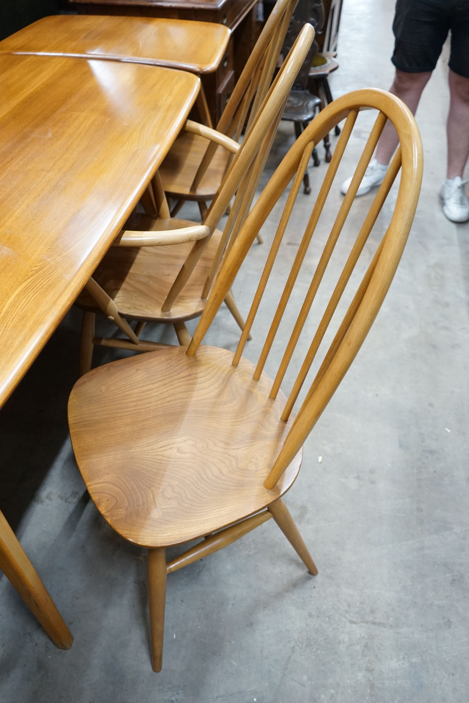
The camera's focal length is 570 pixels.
### How much more distant than the turned wooden leg at x=157, y=602 is the white sneaker at x=368, y=178? Round it.
129 centimeters

### What's the z-distance of the chair seat at x=178, y=443 from the camera? Round it.
104 centimeters

### If you stretched a string from the chair seat at x=178, y=443 straight to the turned wooden leg at x=157, y=602, how long would it be? Round it.
31 centimeters

### Tell me: point x=16, y=313 or point x=395, y=430, which is nearer the camera?
Point x=16, y=313

